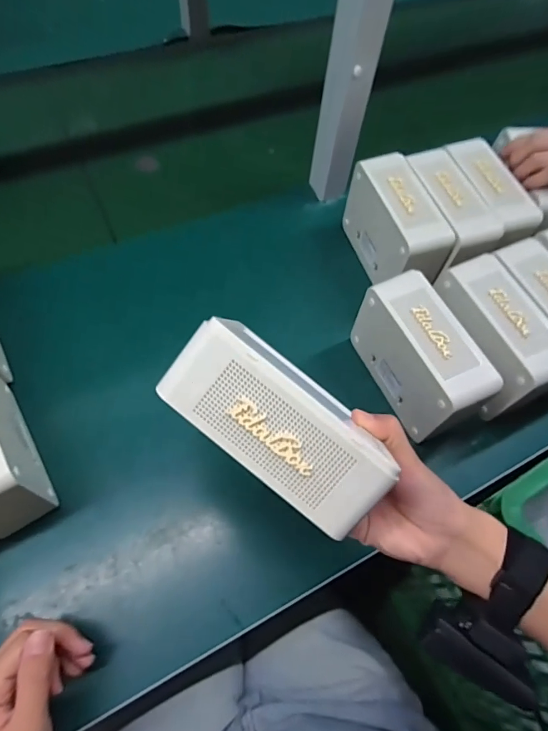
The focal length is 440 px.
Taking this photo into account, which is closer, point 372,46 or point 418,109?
point 372,46

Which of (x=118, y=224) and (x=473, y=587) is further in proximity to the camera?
(x=118, y=224)

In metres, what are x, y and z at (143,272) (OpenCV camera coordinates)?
(-0.156, -0.110, 0.520)

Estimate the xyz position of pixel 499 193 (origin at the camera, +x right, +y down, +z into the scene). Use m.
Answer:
(0.245, -0.186, 0.473)

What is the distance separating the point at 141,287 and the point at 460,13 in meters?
0.871

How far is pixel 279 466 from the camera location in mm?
242

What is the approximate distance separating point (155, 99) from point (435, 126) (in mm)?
561

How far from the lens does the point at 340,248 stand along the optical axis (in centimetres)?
56.7

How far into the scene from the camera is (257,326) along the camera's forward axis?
57.5 cm

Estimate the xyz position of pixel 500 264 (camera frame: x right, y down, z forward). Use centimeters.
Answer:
(22.0, -9.8, 42.4)

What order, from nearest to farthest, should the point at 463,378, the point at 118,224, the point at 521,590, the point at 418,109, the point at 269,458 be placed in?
the point at 269,458 < the point at 521,590 < the point at 463,378 < the point at 118,224 < the point at 418,109

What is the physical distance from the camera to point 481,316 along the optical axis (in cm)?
40.3

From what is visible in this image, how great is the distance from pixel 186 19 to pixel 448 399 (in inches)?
30.73

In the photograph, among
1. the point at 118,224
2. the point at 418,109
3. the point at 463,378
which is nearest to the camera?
the point at 463,378

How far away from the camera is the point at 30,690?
11.01 inches

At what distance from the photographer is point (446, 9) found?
87.1 centimetres

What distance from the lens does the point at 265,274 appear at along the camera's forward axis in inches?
22.50

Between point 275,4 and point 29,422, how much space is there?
98.5cm

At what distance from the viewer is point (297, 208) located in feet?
1.899

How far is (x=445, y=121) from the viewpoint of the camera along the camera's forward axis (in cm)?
89.6

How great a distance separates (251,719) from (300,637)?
0.282 ft

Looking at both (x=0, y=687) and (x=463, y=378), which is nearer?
(x=0, y=687)

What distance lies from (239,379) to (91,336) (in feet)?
1.026
